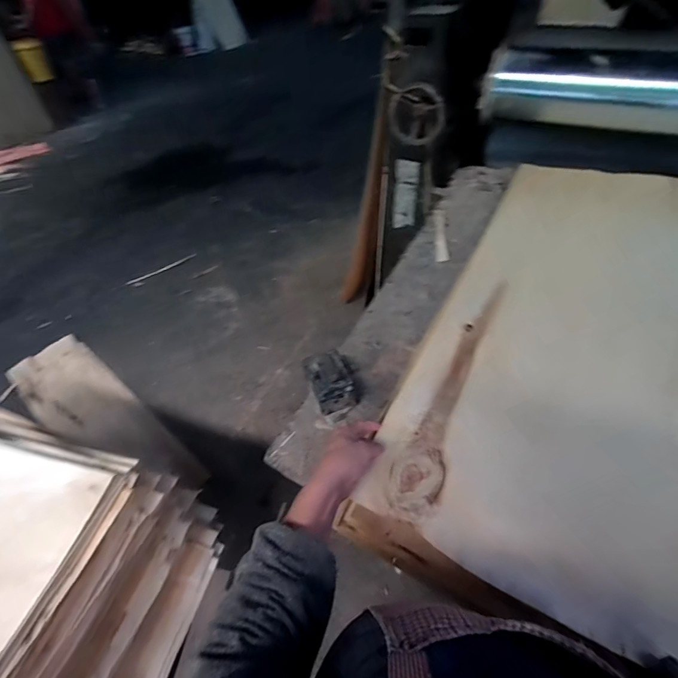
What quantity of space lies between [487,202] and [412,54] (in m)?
0.452

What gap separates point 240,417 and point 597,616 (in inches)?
52.74

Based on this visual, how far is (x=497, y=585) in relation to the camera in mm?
437

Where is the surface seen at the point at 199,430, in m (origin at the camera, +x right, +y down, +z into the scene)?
(-0.565, 0.373, 1.535)

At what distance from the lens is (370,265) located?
5.403 feet

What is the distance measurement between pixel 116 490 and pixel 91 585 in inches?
6.41

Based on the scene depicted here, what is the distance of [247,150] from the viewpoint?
2.406 metres

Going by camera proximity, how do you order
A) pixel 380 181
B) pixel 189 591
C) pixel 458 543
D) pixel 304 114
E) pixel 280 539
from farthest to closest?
pixel 304 114 → pixel 380 181 → pixel 189 591 → pixel 458 543 → pixel 280 539

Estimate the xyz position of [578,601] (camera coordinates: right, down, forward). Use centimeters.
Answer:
(27.5, 30.1, 43.3)

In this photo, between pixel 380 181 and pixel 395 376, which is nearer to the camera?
pixel 395 376

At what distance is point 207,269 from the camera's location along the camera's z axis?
217.0 centimetres

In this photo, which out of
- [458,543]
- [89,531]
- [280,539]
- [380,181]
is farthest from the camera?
[380,181]

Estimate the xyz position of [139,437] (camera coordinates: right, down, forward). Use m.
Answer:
(-0.791, 0.390, 1.497)

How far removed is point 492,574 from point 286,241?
2199 mm

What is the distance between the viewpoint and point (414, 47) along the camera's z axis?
1.012 m

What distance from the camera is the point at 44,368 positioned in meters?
1.752

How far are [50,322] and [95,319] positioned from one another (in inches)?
10.58

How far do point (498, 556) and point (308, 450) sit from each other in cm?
33.1

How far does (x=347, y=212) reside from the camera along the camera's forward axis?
2210mm

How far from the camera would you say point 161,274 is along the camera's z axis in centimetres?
216.3

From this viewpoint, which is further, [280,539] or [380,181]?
[380,181]

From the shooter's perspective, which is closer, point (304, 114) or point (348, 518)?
point (348, 518)

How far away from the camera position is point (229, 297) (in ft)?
6.575
